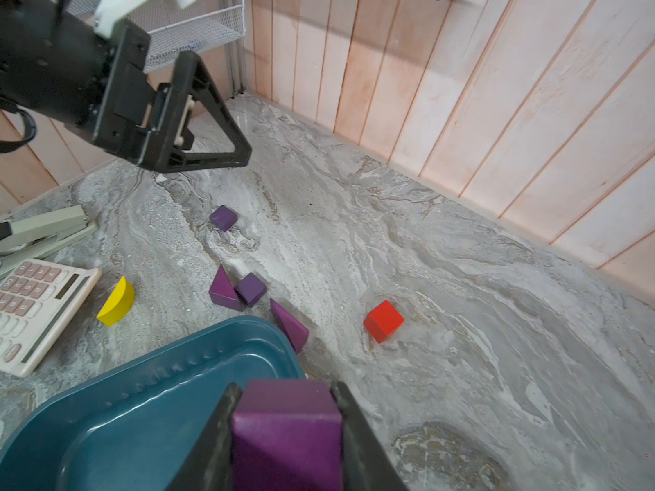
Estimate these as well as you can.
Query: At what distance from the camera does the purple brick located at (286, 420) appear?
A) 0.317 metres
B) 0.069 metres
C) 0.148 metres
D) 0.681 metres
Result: B
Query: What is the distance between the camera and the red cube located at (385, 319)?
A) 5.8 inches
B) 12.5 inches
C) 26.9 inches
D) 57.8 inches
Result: B
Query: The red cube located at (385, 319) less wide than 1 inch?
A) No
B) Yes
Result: A
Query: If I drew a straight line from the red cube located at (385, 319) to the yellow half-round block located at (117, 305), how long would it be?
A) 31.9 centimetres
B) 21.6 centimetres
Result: A
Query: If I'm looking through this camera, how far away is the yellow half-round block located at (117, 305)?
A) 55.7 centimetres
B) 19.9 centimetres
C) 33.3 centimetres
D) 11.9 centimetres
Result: C
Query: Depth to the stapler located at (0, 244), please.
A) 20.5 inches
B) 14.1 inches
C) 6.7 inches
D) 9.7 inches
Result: B
